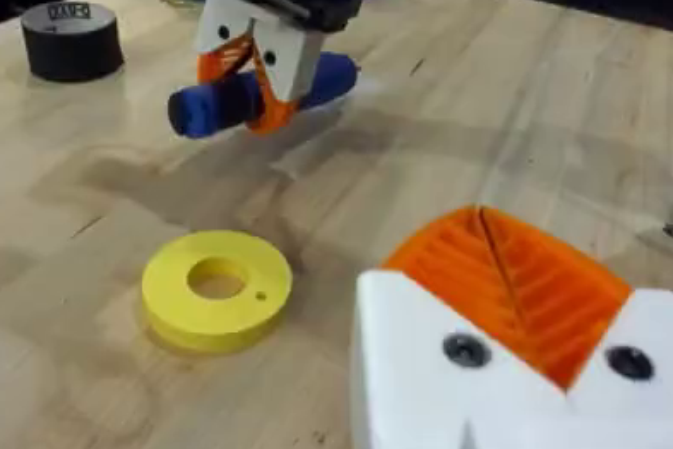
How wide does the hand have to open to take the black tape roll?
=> 8.1 centimeters
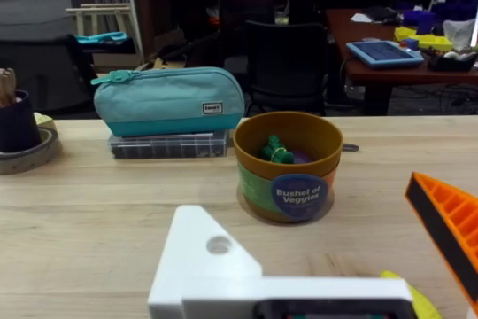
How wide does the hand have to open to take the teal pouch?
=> 10.2 centimeters
